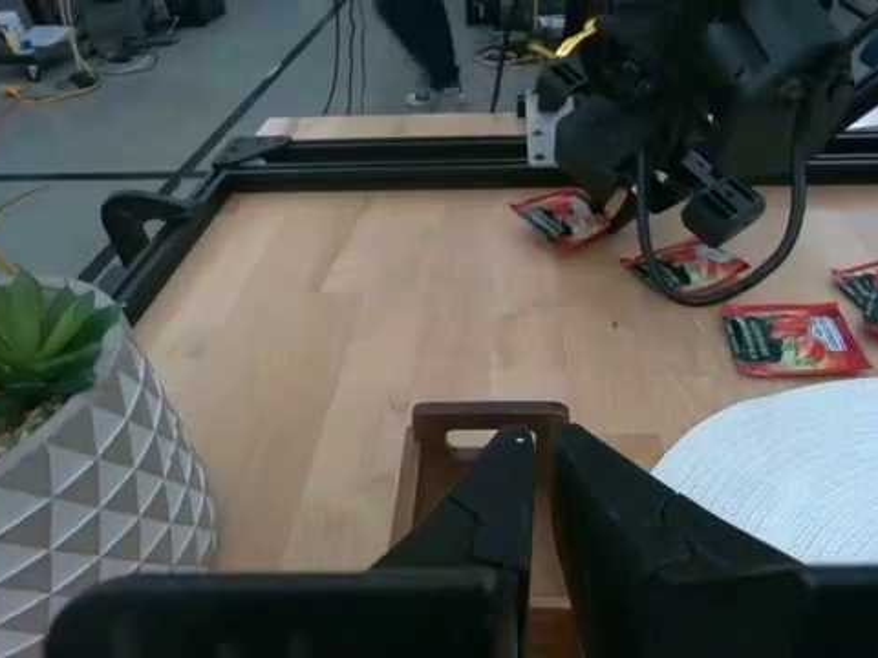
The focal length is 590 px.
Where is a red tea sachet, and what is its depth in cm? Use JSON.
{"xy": [792, 339], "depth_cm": 36.7}
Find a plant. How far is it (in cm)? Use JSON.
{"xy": [28, 335], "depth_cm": 19.9}
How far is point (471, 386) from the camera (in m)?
0.356
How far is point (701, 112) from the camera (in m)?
0.314
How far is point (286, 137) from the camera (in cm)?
58.9
